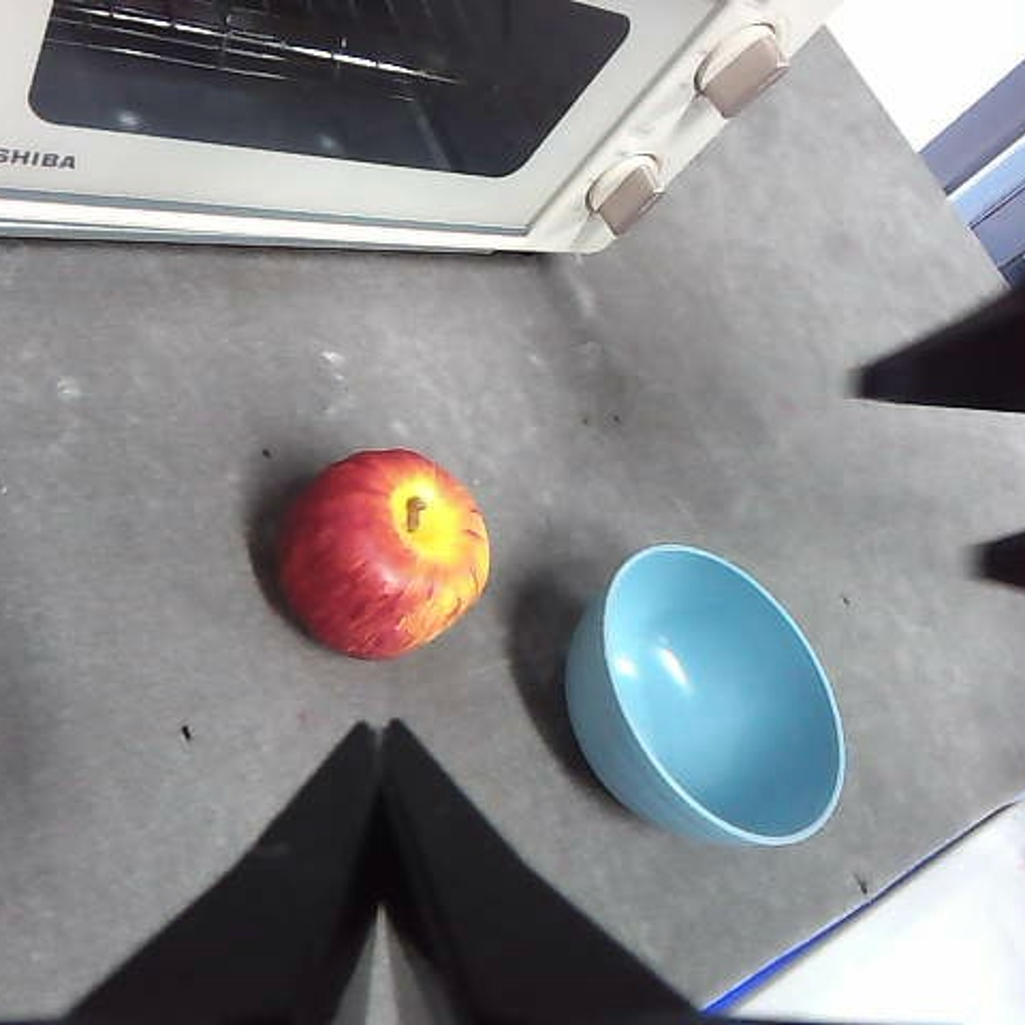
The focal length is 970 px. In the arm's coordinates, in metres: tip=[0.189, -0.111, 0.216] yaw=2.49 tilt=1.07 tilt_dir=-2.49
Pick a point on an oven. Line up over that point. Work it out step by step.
Oven: at (282, 84)
Where the gripper would land: (65, 1021)
Gap right in the image ≈ -0.002 m
Gap up in the image ≈ 0.286 m
Image right, in the arm's axes = (cos(yaw), sin(yaw)) = (cos(2.49), sin(2.49)) = (-0.795, 0.606)
Image up, in the arm's axes = (-sin(yaw), cos(yaw)) = (-0.606, -0.795)
Move = gap right × image right + gap up × image up = -0.002 × (-0.795, 0.606) + 0.286 × (-0.606, -0.795) = (-0.172, -0.229) m
Target = tip + move = (0.189, -0.111) + (-0.172, -0.229) = (0.017, -0.340) m
Length of the move = √((-0.172)² + (-0.229)²) = 0.286 m
Already lined up (within 0.02 m)? 0.286 ≥ 0.02, so no
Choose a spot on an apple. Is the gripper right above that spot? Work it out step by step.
Apple: at (383, 552)
Where the gripper would land: (65, 1021)
Gap right in the image ≈ 0.066 m
Gap up in the image ≈ 0.135 m
Image right, in the arm's axes = (cos(yaw), sin(yaw)) = (cos(2.49), sin(2.49)) = (-0.795, 0.606)
Image up, in the arm's axes = (-sin(yaw), cos(yaw)) = (-0.606, -0.795)
Move = gap right × image right + gap up × image up = 0.066 × (-0.795, 0.606) + 0.135 × (-0.606, -0.795) = (-0.134, -0.067) m
Target = tip + move = (0.189, -0.111) + (-0.134, -0.067) = (0.055, -0.178) m
Length of the move = √((-0.134)² + (-0.067)²) = 0.150 m
Lined up (within 0.02 m)? 0.150 ≥ 0.02, so no
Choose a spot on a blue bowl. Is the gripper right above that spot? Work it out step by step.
Blue bowl: at (705, 695)
Where the gripper would land: (65, 1021)
Gap right in the image ≈ 0.249 m
Gap up in the image ≈ 0.145 m
Image right, in the arm's axes = (cos(yaw), sin(yaw)) = (cos(2.49), sin(2.49)) = (-0.795, 0.606)
Image up, in the arm's axes = (-sin(yaw), cos(yaw)) = (-0.606, -0.795)
Move = gap right × image right + gap up × image up = 0.249 × (-0.795, 0.606) + 0.145 × (-0.606, -0.795) = (-0.286, 0.036) m
Target = tip + move = (0.189, -0.111) + (-0.286, 0.036) = (-0.097, -0.075) m
Length of the move = √((-0.286)² + 0.036²) = 0.288 m
Lined up (within 0.02 m)? 0.288 ≥ 0.02, so no
